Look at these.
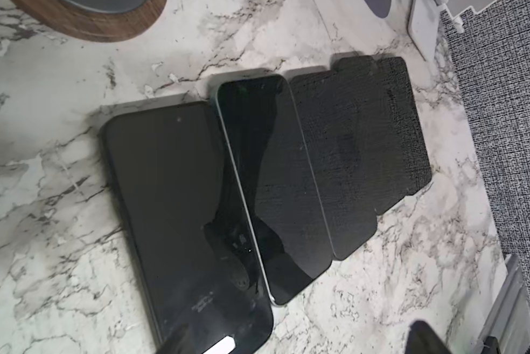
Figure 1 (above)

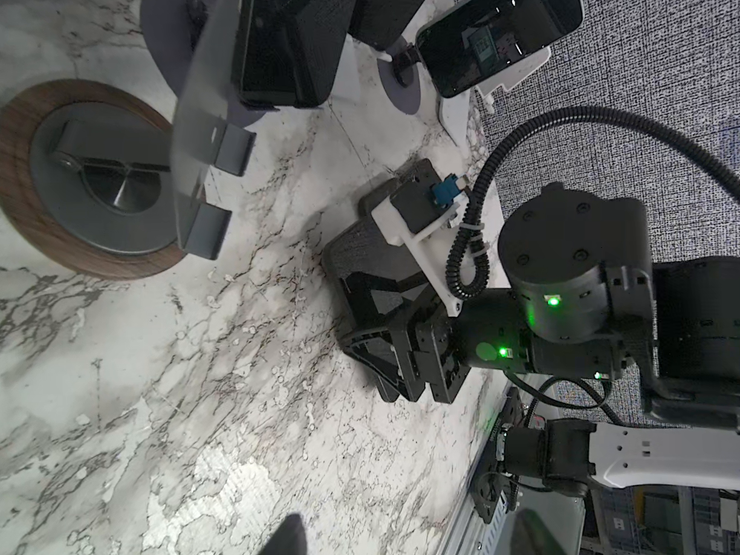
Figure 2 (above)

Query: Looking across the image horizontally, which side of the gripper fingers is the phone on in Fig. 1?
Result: Left.
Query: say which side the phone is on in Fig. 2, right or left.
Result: Right.
